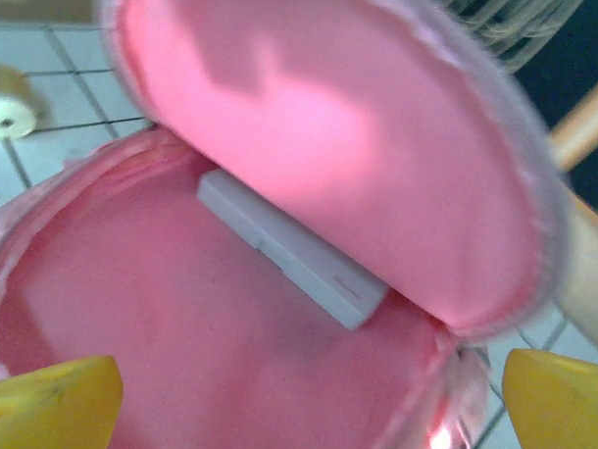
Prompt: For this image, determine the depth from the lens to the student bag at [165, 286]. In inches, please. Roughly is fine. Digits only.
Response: 11

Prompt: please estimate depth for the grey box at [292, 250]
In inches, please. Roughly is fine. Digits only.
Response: 12

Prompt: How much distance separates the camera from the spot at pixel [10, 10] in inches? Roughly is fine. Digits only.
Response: 20

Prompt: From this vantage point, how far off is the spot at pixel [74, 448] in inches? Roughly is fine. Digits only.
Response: 3

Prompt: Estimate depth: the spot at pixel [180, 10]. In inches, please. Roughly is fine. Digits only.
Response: 7

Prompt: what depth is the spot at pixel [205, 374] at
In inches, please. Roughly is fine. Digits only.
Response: 9

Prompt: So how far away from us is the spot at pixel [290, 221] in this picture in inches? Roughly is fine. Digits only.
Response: 13

